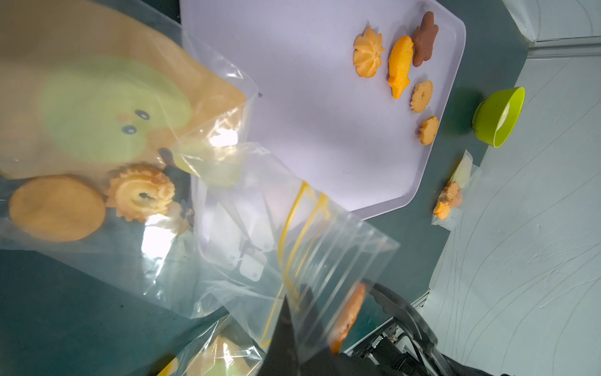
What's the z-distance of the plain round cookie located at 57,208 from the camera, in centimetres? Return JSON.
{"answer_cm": 11.8}

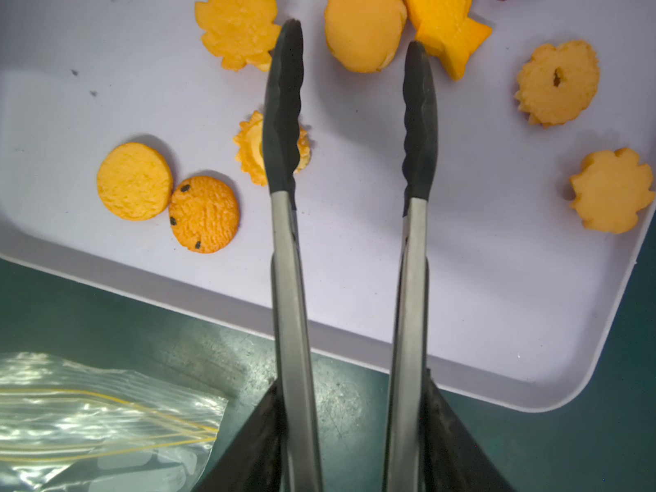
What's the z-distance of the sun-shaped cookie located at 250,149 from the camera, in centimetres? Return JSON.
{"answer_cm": 16.2}

